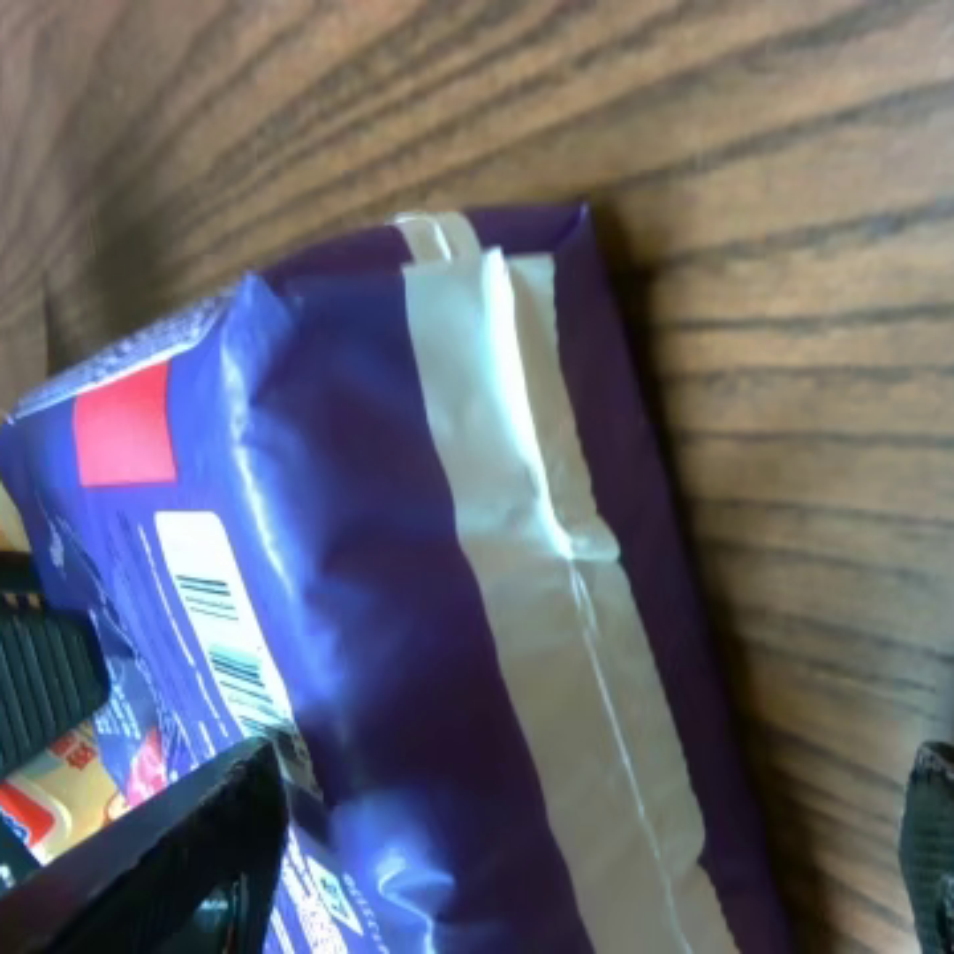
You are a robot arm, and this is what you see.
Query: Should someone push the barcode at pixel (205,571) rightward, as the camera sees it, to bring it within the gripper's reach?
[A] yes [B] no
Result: [A] yes
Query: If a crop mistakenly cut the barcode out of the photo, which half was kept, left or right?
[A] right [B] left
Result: [A] right
